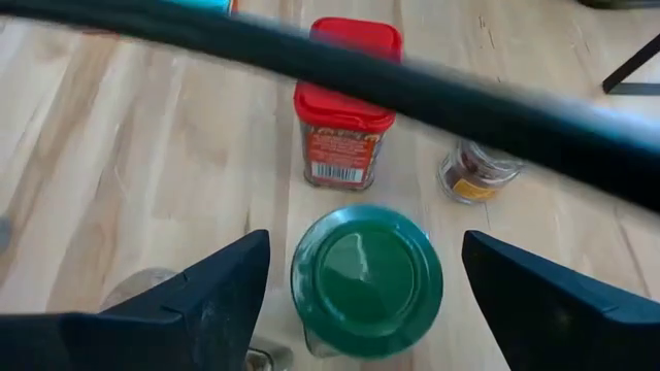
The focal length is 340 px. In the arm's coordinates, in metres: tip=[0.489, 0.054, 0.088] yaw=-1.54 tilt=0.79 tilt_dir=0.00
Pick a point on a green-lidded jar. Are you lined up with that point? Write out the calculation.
Green-lidded jar: at (367, 278)
Where the gripper would land if it went straight down: (369, 244)
Gap right in the picture ~ -0.002 m
Gap up in the picture ~ -0.013 m
Picture right, in the arm's axes = (cos(yaw), sin(yaw)) = (cos(-1.54), sin(-1.54)) = (0.031, -1.000)
Picture up, in the arm's axes = (-sin(yaw), cos(yaw)) = (1.000, 0.031)
Move = gap right * picture right + gap up * picture up = -0.002 * (0.031, -1.000) + (-0.013) * (1.000, 0.031) = (-0.013, 0.002) m
New position = tip + move = (0.489, 0.054) + (-0.013, 0.002) = (0.476, 0.056) m
Length of the move = sqrt((-0.013)**2 + 0.002**2) = 0.013 m
Lined up (within 0.02 m)? 0.013 < 0.02, so yes
